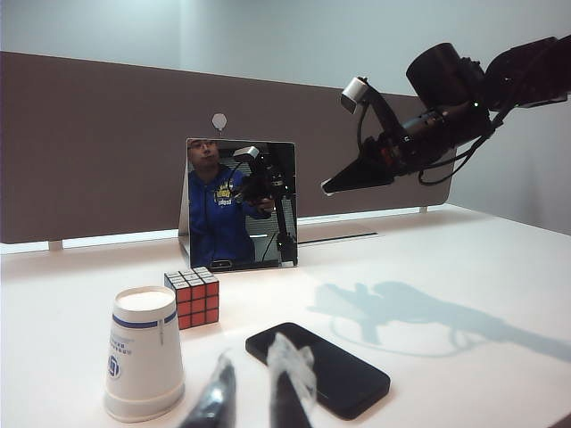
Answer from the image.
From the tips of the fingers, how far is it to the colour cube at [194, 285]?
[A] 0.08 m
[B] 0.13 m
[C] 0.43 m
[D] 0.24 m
C
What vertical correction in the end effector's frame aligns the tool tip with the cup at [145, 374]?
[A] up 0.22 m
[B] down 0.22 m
B
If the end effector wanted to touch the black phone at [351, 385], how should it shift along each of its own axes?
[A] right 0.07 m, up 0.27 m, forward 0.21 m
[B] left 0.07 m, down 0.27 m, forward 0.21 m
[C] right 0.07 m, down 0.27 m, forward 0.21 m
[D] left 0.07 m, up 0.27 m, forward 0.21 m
C
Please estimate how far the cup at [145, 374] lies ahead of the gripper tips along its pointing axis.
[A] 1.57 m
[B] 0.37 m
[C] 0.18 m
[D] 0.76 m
C
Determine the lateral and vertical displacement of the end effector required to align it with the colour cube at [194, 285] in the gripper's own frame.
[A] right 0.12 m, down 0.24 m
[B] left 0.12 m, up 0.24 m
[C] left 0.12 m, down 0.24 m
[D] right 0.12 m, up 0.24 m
C
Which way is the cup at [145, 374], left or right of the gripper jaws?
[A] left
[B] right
A
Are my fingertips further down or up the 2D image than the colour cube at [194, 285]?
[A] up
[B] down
B
